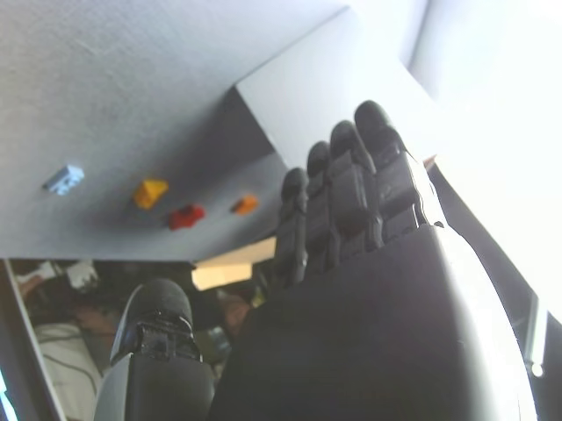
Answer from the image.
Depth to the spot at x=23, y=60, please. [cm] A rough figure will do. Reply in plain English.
From where the picture was taken, the spot at x=23, y=60 is about 18 cm away.
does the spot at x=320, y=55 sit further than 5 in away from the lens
yes
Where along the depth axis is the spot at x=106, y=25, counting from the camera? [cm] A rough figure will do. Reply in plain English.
The camera sees the spot at x=106, y=25 at a depth of 19 cm.
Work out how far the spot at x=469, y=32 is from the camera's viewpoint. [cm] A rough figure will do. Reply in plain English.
In camera coordinates, the spot at x=469, y=32 has a depth of 34 cm.
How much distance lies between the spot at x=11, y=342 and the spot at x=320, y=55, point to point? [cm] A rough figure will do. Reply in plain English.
The distance from the spot at x=11, y=342 to the spot at x=320, y=55 is 67 cm.
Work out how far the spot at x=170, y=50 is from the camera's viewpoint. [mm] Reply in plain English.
From the viewpoint of this photo, the spot at x=170, y=50 is 229 mm away.
